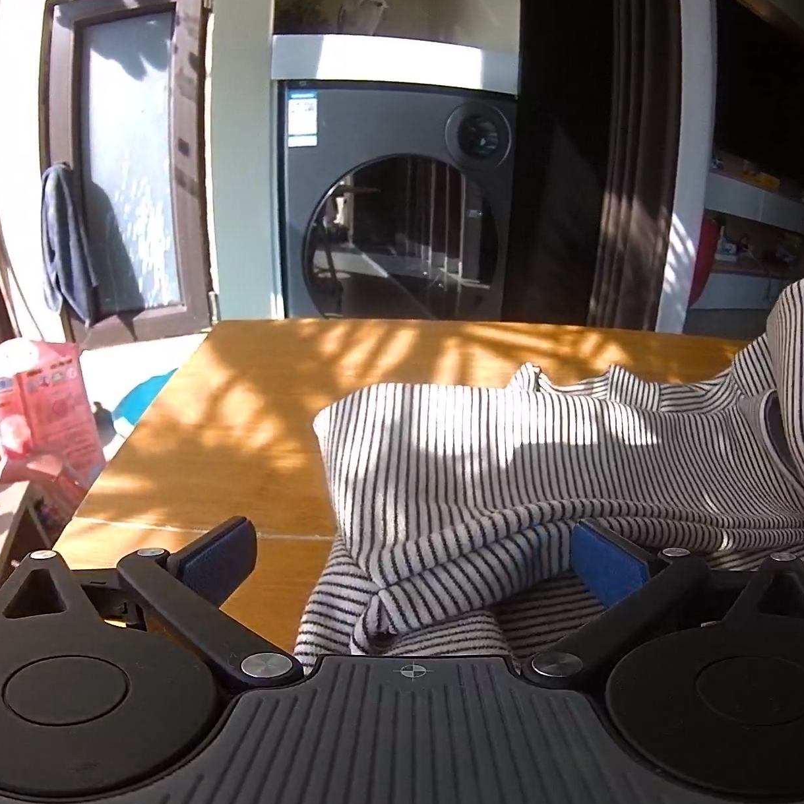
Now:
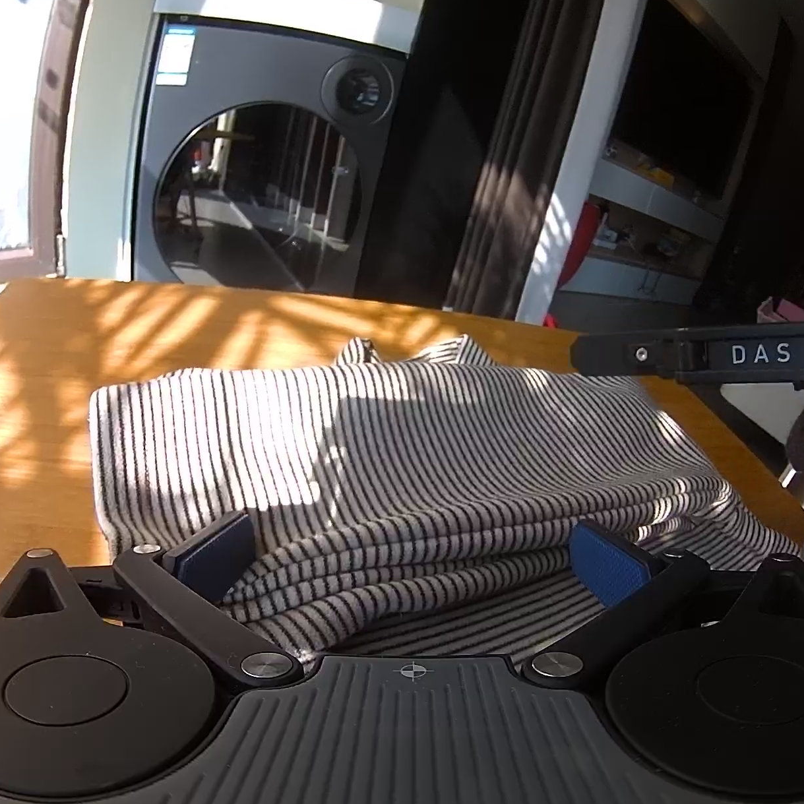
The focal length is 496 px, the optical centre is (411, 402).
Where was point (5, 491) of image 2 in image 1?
[280, 476]
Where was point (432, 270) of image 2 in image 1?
[570, 300]
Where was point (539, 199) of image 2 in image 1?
[661, 221]
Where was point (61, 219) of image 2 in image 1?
[211, 276]
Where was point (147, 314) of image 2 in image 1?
[361, 343]
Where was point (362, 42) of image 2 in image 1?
[471, 89]
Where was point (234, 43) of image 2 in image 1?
[355, 102]
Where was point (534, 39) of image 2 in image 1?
[626, 64]
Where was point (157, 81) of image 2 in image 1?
[289, 143]
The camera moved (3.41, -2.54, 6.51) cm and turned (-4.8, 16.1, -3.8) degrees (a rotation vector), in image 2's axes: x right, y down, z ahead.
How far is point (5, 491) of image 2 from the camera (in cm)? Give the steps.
Match in image 1: (280, 476)
Lens distortion: too large to triangulate
Depth by eye ≈ 14.8 cm
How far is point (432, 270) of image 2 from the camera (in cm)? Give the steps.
Match in image 1: (570, 300)
Lens distortion: too large to triangulate
Depth by eye ≈ 148.3 cm
